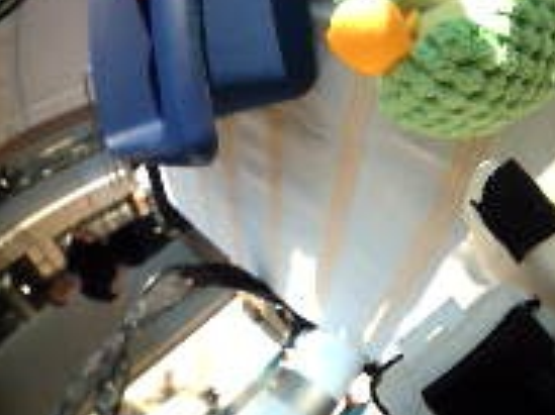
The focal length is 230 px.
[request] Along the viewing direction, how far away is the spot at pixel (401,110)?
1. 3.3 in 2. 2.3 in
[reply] 2
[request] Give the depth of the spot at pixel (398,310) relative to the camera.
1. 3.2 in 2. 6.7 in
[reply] 2
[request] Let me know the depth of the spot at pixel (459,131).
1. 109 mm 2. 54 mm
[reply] 2
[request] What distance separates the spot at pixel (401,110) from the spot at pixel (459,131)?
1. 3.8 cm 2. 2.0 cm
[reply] 2
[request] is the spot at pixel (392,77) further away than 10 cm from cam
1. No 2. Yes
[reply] 1
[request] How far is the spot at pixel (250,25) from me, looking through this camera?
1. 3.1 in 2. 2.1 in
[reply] 1
